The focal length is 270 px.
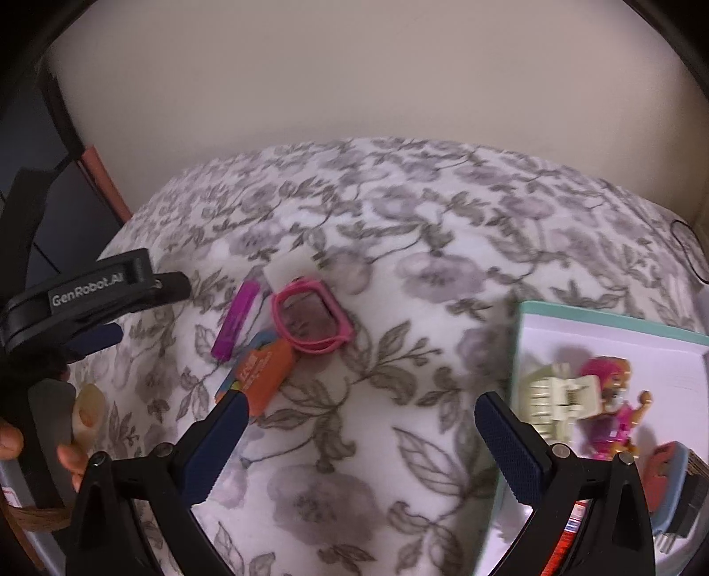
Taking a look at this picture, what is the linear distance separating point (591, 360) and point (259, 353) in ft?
0.748

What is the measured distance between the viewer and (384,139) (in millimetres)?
389

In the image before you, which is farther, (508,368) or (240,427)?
(508,368)

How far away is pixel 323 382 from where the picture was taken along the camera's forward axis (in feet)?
0.611

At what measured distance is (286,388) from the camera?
0.618 ft

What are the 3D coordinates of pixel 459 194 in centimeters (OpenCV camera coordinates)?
(11.3, -13.3, 27.3)

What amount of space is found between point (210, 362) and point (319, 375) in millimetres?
105

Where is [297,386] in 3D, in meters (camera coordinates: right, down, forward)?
(-0.045, 0.053, 0.188)

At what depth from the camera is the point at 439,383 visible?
17.1cm

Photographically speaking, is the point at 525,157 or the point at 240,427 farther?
the point at 525,157

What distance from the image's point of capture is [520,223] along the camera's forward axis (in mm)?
234

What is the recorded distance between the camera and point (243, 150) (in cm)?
53.4

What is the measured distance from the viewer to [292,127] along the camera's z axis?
1.483ft

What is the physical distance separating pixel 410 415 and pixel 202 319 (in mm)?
214

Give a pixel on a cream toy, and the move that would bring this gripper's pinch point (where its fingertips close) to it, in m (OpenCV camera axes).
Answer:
(554, 395), offset (0.097, 0.005, -0.022)

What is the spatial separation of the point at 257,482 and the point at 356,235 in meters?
0.231

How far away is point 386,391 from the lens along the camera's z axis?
0.175 metres

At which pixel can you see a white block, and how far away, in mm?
(288, 270), 220 mm
